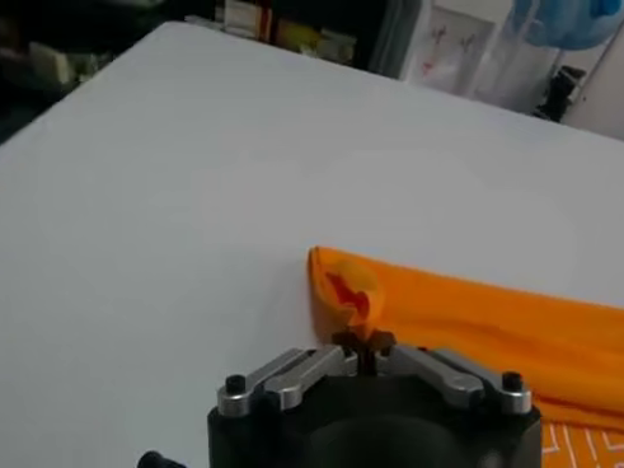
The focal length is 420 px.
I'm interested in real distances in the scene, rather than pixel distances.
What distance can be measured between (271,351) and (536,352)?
0.17 metres

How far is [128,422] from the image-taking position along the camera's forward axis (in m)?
0.18

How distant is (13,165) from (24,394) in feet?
0.58

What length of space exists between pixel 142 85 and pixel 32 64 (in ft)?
5.39

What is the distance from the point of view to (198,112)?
0.41 m

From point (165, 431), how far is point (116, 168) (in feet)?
0.67

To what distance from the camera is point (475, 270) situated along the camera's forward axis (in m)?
0.32

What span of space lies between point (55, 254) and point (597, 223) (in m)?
0.48

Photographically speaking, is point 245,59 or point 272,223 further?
point 245,59

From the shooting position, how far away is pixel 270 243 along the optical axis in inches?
11.42

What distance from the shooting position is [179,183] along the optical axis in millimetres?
318

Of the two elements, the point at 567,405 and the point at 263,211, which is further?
the point at 263,211

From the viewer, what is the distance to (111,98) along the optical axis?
0.39 m

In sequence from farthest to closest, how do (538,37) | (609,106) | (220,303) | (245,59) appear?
1. (609,106)
2. (538,37)
3. (245,59)
4. (220,303)

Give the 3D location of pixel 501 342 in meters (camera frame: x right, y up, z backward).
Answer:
(0.123, -0.070, -0.264)

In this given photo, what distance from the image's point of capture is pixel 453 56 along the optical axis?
144.7cm

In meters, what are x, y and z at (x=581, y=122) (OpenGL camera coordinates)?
(1.293, 0.534, -1.934)

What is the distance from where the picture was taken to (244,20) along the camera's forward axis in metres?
1.61

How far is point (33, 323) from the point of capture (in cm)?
21.0

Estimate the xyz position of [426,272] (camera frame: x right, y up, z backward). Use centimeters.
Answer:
(7.8, -2.6, -28.2)

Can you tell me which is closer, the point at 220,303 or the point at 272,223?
the point at 220,303

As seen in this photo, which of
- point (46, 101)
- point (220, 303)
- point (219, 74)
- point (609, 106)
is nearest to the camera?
point (220, 303)

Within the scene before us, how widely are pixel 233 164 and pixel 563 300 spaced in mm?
272
